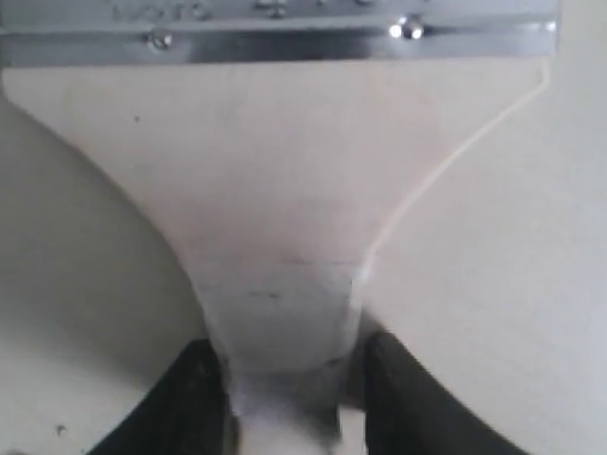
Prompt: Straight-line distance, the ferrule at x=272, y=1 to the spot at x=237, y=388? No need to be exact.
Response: Straight line: 7cm.

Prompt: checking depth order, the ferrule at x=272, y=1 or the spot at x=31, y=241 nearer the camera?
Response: It looks like the ferrule at x=272, y=1 is nearer.

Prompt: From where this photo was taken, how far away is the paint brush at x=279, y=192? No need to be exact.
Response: I'd say 11cm.

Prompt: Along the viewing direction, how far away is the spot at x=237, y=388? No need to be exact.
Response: 12cm, roughly.

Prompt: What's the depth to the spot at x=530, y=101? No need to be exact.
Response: Close to 11cm.

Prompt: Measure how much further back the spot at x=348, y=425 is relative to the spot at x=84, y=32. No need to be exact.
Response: 3cm behind.

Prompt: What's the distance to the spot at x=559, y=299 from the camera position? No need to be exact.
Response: It's roughly 12cm from the lens.

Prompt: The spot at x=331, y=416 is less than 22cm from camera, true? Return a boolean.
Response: true

